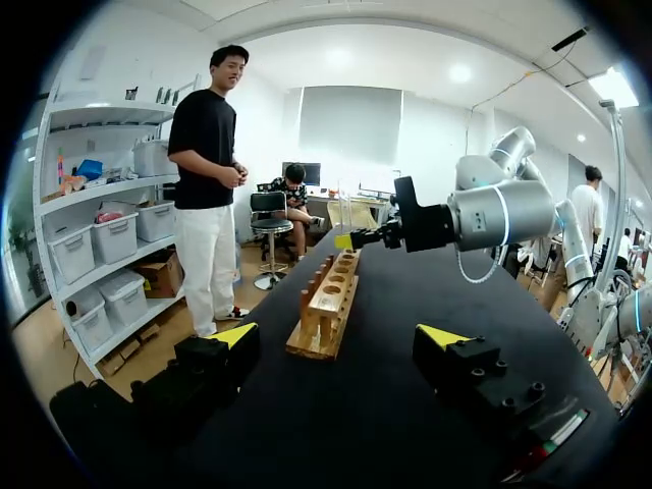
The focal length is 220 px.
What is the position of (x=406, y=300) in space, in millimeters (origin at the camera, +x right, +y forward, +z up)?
(146, 417, -105)

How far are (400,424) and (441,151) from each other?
9.908 ft

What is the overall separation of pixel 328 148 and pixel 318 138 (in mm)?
217

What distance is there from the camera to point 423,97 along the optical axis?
7.275 ft

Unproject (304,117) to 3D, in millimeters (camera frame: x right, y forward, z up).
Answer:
(-457, 2640, 1879)

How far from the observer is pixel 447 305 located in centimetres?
40.1

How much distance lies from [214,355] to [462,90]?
312.8 cm

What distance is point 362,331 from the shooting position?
1.044 ft

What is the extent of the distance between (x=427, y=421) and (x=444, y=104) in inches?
129.28

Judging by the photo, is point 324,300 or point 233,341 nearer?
point 233,341

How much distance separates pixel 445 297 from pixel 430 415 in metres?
0.306

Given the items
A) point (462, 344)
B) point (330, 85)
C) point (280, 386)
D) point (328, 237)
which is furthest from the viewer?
point (330, 85)

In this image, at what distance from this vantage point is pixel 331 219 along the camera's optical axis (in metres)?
2.104

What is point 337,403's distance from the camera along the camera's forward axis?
0.621ft

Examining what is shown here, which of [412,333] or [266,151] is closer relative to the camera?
[412,333]

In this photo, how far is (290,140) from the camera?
110.12 inches

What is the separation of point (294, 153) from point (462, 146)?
2368 mm

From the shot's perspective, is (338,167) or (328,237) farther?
(338,167)

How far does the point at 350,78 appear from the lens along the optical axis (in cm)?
215.4

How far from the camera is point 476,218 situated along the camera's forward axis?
252 mm

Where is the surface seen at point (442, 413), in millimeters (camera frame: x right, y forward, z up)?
(120, 167, -185)

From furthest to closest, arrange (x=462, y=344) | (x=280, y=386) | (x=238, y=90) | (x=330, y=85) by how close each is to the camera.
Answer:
(x=330, y=85)
(x=238, y=90)
(x=280, y=386)
(x=462, y=344)

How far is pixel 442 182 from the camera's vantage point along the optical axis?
254.1 cm
